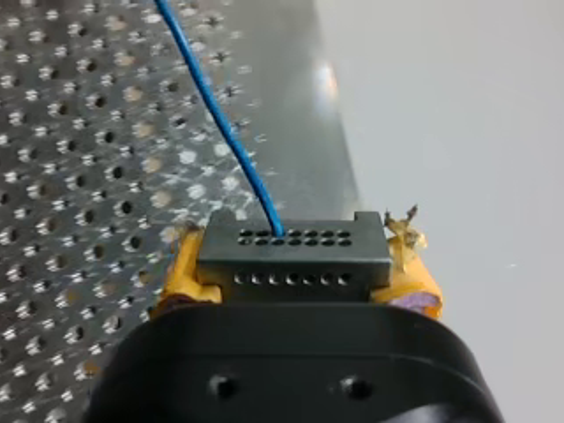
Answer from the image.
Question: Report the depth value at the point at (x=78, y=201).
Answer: The camera is 12.0 in from the point at (x=78, y=201).

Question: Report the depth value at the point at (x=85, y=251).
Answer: The camera is 12.0 in from the point at (x=85, y=251).

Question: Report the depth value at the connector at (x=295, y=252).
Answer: The camera is 4.7 in from the connector at (x=295, y=252).

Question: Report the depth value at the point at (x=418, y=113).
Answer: The camera is 13.2 in from the point at (x=418, y=113).

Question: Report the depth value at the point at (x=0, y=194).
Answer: The camera is 11.9 in from the point at (x=0, y=194).

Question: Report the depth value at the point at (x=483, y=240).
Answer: The camera is 13.3 in from the point at (x=483, y=240).

